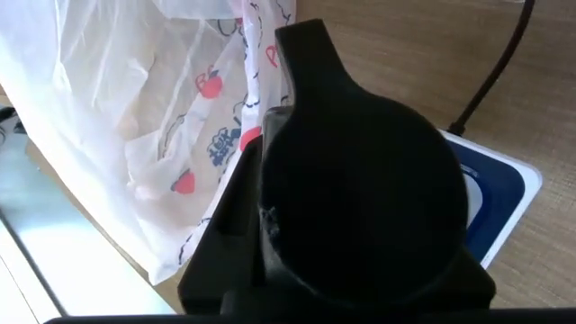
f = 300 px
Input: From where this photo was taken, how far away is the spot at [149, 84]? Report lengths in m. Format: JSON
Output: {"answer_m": 0.326}
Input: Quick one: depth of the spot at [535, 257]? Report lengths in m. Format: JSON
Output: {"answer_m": 0.166}
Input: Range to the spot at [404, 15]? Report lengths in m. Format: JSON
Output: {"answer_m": 0.209}
